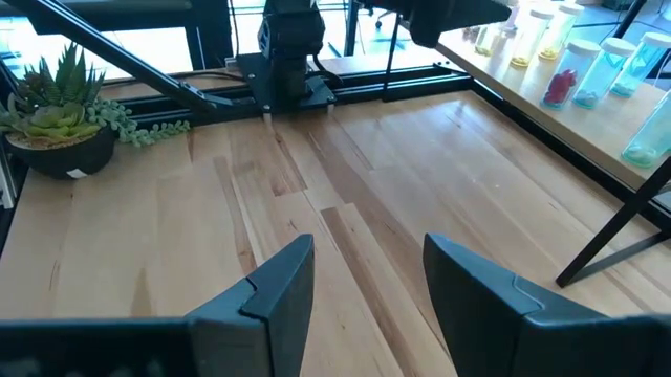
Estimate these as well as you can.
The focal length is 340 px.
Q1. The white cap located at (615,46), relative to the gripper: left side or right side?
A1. right

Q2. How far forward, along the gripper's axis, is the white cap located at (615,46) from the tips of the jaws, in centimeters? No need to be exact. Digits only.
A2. 24

